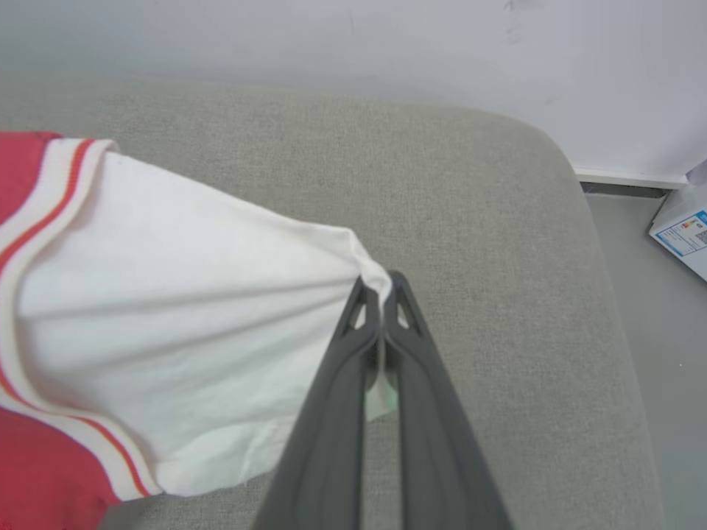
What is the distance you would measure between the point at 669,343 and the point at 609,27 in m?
0.580

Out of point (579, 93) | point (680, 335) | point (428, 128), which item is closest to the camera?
point (428, 128)

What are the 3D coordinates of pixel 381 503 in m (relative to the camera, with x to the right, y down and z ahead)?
(0.016, 0.139, 0.208)

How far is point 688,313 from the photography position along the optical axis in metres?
0.669

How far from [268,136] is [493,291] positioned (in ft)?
0.728

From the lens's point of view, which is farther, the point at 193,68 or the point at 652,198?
the point at 652,198

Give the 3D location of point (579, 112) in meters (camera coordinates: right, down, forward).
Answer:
(0.367, -0.249, 0.554)

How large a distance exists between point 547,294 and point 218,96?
32.6 centimetres

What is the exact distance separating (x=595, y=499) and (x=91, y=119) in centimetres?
46.7

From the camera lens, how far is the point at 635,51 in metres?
0.451

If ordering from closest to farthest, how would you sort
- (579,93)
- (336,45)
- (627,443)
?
(627,443), (336,45), (579,93)

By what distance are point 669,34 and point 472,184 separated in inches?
16.04

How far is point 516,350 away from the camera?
25.3 centimetres

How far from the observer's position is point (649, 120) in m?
0.564

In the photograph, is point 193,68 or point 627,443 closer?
point 627,443

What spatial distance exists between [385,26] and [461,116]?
186 millimetres

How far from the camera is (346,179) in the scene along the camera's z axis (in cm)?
29.3

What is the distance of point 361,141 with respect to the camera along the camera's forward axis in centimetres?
31.5

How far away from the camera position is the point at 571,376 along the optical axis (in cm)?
25.3

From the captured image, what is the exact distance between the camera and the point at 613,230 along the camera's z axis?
73.0cm

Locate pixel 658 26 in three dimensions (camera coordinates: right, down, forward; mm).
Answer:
(391, -307, 418)

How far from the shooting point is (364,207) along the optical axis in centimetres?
28.3

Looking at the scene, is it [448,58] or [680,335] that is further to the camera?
[680,335]
